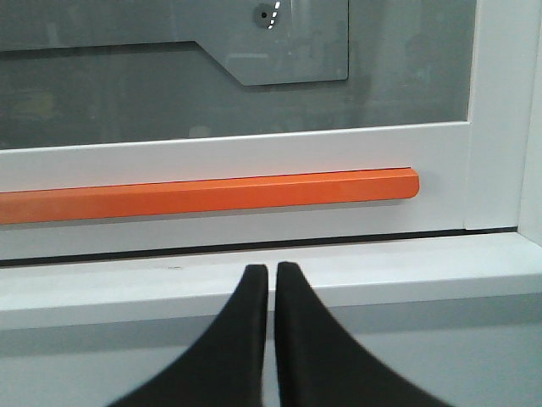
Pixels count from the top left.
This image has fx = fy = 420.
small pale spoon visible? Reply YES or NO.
NO
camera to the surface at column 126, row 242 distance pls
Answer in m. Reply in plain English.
Measured from the camera, the surface at column 126, row 242 is 0.391 metres away.
